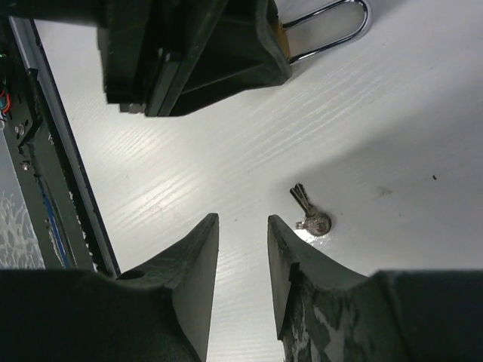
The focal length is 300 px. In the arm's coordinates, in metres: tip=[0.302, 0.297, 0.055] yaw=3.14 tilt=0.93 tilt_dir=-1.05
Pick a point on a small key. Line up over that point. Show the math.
Small key: at (318, 222)
Spot straight below the gripper: (285, 206)
Error right in the picture ≈ 0.022 m
Error up in the picture ≈ -0.007 m
Picture right, in the arm's axes = (cos(yaw), sin(yaw)) = (cos(3.14), sin(3.14)) = (-1.000, 0.002)
Picture up, in the arm's axes = (-sin(yaw), cos(yaw)) = (-0.002, -1.000)
Move = error right × picture right + error up × picture up = 0.022 × (-1.000, 0.002) + (-0.007) × (-0.002, -1.000) = (-0.022, 0.007) m
New position = tip + move = (0.302, 0.297) + (-0.022, 0.007) = (0.280, 0.304) m
Distance to move = √((-0.022)² + 0.007²) = 0.023 m
Lined up before moving (within 0.02 m)? 0.023 ≥ 0.02, so no
